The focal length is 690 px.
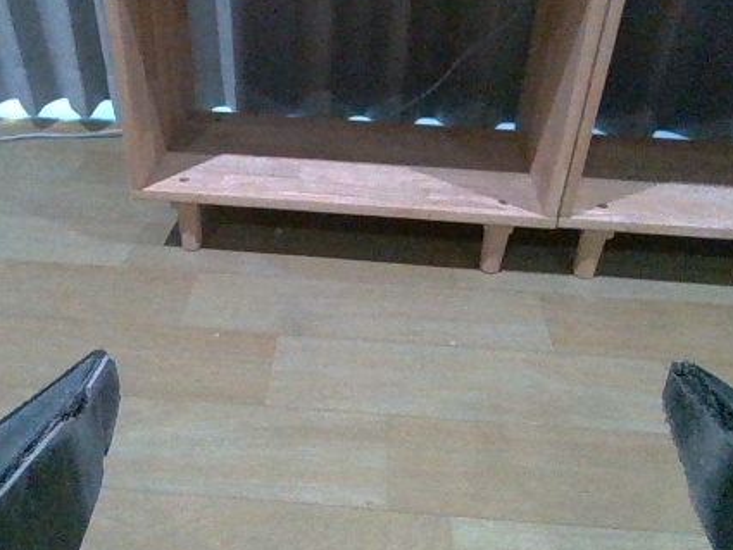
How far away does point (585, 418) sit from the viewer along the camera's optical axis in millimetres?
846

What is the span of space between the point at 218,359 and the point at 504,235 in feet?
1.487

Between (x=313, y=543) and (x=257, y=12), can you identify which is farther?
(x=257, y=12)

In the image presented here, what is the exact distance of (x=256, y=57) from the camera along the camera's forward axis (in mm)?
1176

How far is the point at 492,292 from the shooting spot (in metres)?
1.037

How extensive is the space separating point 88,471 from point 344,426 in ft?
2.419

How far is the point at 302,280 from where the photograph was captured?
1031 mm

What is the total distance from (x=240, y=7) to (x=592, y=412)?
2.712ft

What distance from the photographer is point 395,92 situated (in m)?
1.202

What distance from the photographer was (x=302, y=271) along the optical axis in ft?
3.435

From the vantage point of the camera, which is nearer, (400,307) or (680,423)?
(680,423)

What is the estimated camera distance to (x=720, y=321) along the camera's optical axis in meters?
1.015

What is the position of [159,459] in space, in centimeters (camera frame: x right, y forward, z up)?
(-22.9, 75.9, -20.3)

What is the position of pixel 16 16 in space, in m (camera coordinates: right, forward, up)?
(-0.647, 1.207, 0.478)

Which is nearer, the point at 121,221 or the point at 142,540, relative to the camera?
the point at 142,540

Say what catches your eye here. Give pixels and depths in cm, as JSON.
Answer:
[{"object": "floor", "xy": [347, 488], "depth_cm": 74.8}]

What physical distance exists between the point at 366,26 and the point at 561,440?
2.379ft

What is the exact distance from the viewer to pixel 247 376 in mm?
867
